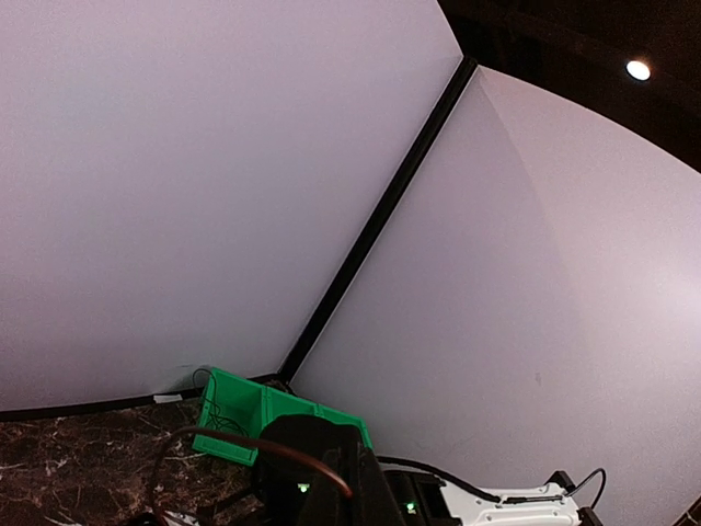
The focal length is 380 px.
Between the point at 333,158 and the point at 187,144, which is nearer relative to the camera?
the point at 187,144

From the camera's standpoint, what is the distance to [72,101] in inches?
12.26

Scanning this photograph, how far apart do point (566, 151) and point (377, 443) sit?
80.2 cm

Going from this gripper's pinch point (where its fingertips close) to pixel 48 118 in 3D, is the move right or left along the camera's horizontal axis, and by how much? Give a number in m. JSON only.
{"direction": "left", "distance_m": 0.320}

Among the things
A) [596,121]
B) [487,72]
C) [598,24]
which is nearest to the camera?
[596,121]

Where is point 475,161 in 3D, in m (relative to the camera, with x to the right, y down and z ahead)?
(0.301, -0.230, 0.785)

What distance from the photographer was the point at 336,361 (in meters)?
0.938

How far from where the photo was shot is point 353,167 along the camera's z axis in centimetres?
73.9

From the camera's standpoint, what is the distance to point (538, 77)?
2737 millimetres

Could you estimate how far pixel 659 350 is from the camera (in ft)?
1.763

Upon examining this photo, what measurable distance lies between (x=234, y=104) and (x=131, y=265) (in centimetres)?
27.3

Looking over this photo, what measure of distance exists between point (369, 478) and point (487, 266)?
748mm

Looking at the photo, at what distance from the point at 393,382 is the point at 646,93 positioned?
3.168 meters

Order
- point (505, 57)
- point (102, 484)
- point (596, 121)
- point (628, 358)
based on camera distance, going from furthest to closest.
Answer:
1. point (505, 57)
2. point (596, 121)
3. point (628, 358)
4. point (102, 484)

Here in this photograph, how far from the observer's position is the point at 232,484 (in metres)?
0.556

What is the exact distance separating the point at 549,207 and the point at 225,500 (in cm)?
81.9

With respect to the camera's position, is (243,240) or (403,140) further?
(403,140)

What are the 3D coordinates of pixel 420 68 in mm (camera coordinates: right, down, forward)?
(166, -413, 708)

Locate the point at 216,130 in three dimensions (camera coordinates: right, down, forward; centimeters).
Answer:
(-17.3, -18.4, 47.8)

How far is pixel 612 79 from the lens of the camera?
2.310 meters

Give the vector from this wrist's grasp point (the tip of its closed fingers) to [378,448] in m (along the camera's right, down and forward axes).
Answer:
(0.089, 0.400, 0.758)

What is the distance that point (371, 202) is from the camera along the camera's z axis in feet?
2.827

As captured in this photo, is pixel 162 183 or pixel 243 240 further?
pixel 243 240

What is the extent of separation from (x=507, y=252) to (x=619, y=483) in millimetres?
567

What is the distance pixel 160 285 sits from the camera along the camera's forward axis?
0.550 m

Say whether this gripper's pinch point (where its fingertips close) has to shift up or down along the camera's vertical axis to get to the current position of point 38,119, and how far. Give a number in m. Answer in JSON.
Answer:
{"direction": "up", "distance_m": 0.209}

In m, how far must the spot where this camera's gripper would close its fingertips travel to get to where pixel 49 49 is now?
0.440
